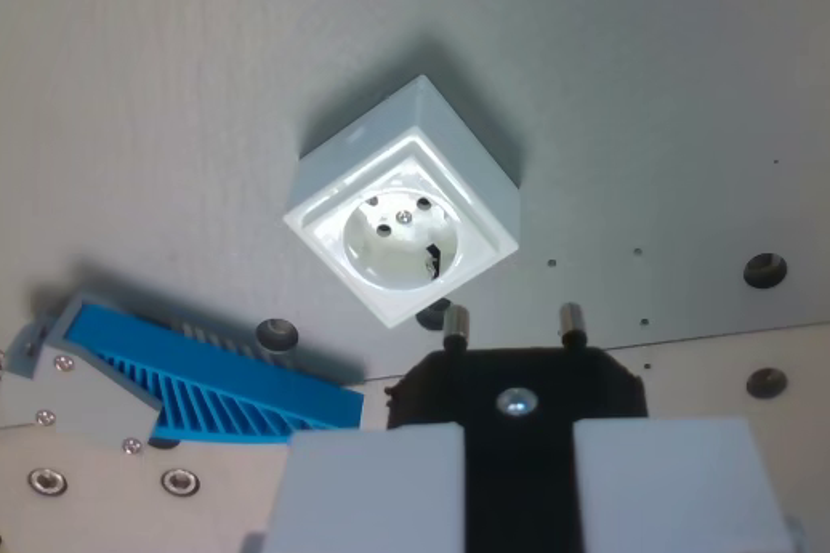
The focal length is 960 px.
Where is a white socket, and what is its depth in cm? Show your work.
Position in the image: (401, 201)
Opposite edges: (326, 262), (485, 150)
Size in pixels = √((485 - 326)² + (262 - 150)²) = 194 px
Physical size ≈ 7.4 cm
Depth = focal length × physical size / size in pixels = 960 × 7.4 / 194 = 36.6 cm
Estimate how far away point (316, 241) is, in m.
0.34
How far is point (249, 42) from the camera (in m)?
0.36
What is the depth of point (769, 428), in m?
0.46
